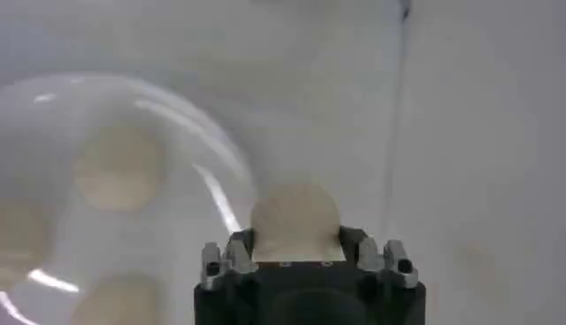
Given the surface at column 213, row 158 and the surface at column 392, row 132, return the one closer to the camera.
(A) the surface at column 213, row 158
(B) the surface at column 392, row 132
A
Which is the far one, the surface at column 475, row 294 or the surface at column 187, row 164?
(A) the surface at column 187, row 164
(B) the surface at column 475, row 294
B
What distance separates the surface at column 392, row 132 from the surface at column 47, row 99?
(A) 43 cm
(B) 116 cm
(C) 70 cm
A
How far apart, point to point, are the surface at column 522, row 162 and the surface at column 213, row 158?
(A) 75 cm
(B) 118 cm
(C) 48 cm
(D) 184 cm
C
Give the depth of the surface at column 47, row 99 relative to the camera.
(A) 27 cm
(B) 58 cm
A
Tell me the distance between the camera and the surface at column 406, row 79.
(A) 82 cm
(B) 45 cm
B
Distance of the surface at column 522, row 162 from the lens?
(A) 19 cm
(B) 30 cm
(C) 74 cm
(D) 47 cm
D
